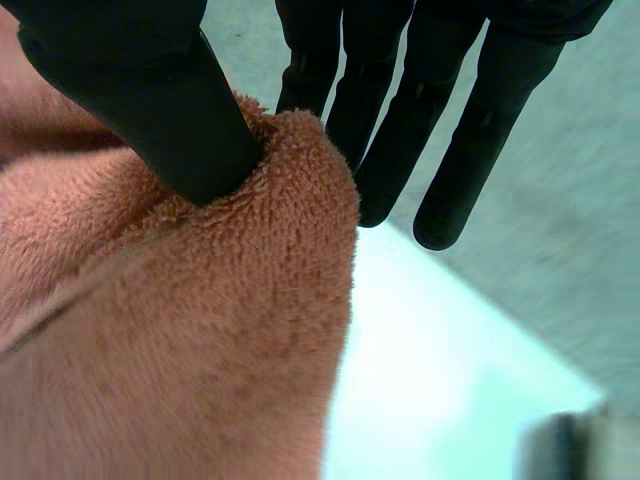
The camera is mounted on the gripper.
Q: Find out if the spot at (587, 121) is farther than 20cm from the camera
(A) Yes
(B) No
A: A
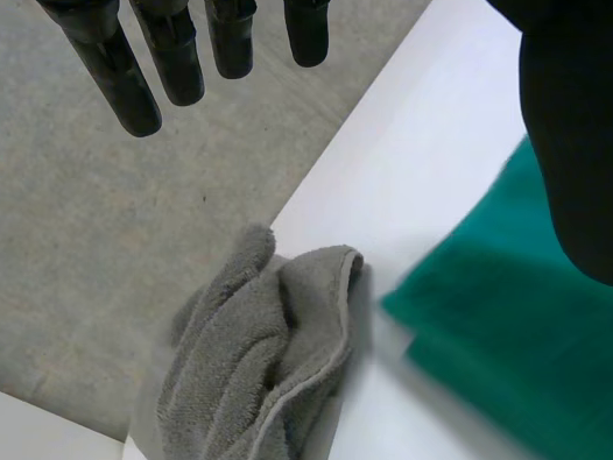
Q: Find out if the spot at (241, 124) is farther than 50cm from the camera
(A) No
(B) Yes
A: B
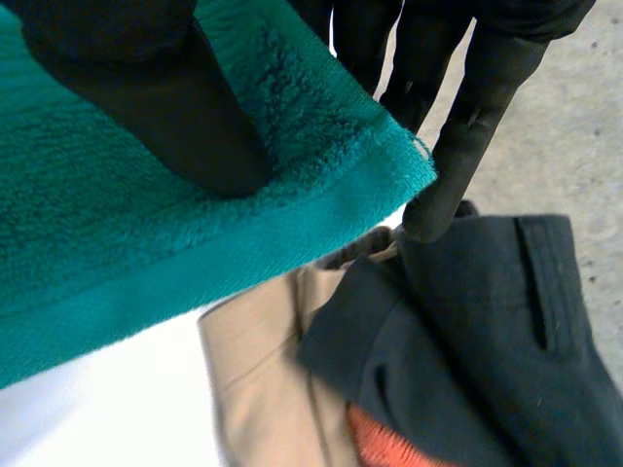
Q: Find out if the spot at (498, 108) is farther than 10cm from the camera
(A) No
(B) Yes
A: B
